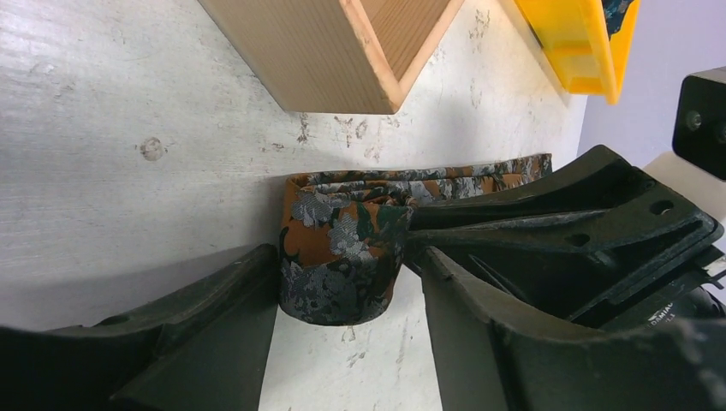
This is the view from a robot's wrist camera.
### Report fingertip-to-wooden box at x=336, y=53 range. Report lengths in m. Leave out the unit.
0.076

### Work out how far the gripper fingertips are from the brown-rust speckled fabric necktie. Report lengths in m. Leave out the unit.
0.033

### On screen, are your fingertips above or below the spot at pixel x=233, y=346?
above

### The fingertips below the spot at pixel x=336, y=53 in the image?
yes

